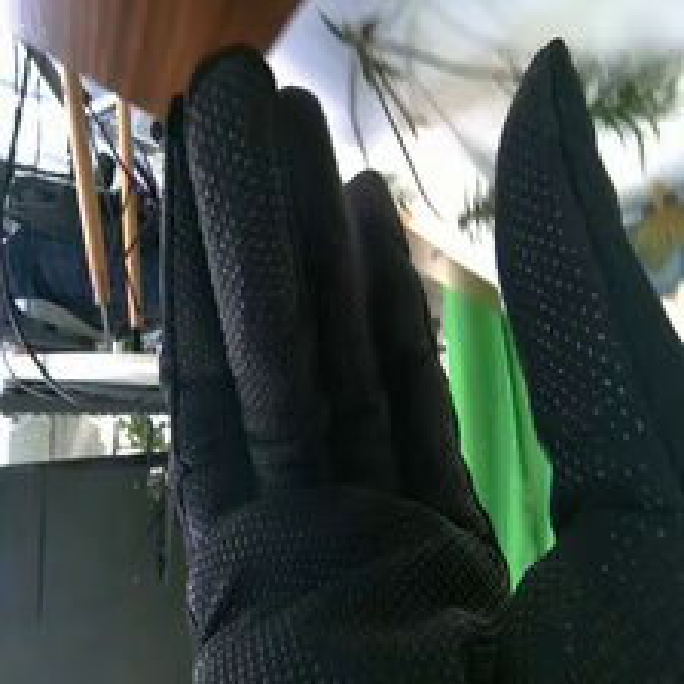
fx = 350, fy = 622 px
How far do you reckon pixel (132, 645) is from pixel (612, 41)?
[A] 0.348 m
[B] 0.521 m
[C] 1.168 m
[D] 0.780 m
[D]
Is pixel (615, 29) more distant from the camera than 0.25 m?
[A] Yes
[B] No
[B]
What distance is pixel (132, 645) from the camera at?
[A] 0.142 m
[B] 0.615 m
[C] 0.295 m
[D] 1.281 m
[B]
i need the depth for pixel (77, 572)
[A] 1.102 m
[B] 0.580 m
[B]
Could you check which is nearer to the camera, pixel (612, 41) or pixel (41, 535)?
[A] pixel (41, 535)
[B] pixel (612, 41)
[B]
